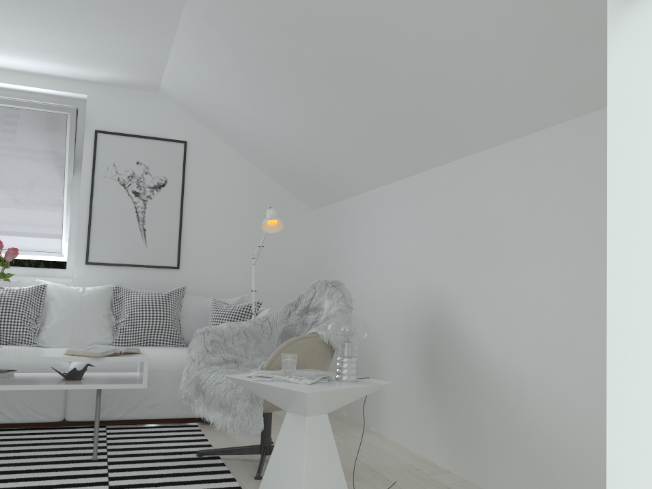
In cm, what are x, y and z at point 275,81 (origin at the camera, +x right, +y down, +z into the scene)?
(-30, -98, 364)

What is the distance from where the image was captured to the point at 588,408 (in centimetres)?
228

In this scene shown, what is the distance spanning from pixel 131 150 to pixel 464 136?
294 centimetres

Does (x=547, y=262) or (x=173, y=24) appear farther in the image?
(x=173, y=24)

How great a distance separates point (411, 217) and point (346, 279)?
1.06m

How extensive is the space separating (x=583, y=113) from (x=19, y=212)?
14.1 ft

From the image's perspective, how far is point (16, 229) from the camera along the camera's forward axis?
494 cm

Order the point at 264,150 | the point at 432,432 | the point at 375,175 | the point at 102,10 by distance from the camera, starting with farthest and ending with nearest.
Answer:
the point at 264,150, the point at 375,175, the point at 102,10, the point at 432,432

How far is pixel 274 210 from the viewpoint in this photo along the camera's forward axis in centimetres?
356

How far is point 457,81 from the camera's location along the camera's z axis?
8.74ft

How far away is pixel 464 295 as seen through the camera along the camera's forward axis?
3101 millimetres

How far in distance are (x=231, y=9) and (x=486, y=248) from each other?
71.4 inches

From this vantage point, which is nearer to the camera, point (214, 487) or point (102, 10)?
point (214, 487)

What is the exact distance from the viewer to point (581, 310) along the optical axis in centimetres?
235

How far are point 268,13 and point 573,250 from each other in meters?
1.84

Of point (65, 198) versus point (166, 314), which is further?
point (65, 198)

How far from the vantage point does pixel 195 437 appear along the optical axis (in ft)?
11.8

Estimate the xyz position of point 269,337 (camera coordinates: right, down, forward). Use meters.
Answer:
(-0.32, 0.54, 3.48)

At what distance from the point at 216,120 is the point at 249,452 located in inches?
105

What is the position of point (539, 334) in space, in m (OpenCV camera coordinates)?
(0.90, 0.38, 2.56)

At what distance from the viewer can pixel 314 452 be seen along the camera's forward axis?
245cm

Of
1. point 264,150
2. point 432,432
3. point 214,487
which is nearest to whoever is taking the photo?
point 214,487

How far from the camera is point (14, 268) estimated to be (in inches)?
184
